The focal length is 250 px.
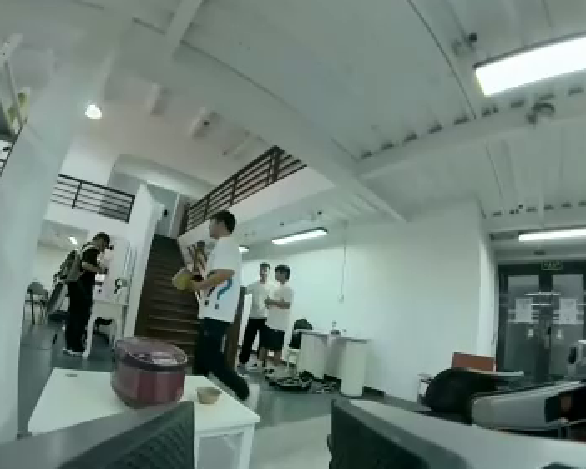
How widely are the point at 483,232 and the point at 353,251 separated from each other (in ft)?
6.151

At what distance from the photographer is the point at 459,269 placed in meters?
2.764

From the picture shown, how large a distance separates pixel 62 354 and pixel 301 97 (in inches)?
151.33

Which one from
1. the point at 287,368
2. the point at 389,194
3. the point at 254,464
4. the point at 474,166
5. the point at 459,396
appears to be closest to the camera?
the point at 459,396

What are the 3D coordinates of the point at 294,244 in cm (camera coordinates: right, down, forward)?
(3.7, 19.3, 499.4)

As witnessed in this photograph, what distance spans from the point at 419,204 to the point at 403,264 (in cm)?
85.9

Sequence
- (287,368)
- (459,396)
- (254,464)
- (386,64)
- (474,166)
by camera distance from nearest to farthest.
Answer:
(459,396) → (254,464) → (386,64) → (474,166) → (287,368)

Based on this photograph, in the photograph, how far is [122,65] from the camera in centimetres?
137.7

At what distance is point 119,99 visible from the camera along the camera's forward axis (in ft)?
20.258

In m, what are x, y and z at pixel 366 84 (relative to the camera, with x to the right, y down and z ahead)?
(0.566, -1.152, 1.827)

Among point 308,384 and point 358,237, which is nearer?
point 308,384

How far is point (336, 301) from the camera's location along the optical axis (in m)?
3.843

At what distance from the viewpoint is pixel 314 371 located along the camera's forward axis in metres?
3.214

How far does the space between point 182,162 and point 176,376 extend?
26.593 ft

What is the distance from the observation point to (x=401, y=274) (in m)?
3.274

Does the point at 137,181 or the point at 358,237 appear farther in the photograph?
the point at 137,181

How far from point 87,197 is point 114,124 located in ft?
7.812

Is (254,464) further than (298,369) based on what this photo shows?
No

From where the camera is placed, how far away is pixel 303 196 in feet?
10.517

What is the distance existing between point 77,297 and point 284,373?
3.082 metres

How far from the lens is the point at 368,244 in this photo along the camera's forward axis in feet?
12.488

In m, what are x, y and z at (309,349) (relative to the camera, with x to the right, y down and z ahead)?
(0.266, 1.631, 3.333)

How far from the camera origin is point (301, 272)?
4.613 meters
